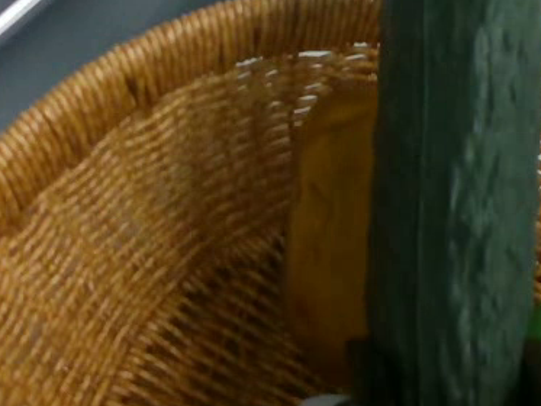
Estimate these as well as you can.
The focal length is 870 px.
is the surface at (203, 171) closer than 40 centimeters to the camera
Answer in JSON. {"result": true}
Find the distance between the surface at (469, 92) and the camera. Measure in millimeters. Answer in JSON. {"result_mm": 150}
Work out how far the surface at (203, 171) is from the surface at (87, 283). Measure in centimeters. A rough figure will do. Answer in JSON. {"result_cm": 5}
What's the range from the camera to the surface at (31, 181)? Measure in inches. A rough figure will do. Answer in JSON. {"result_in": 10}
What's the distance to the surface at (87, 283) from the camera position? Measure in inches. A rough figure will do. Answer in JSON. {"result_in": 11}
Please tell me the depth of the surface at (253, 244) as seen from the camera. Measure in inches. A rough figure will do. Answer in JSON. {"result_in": 12}
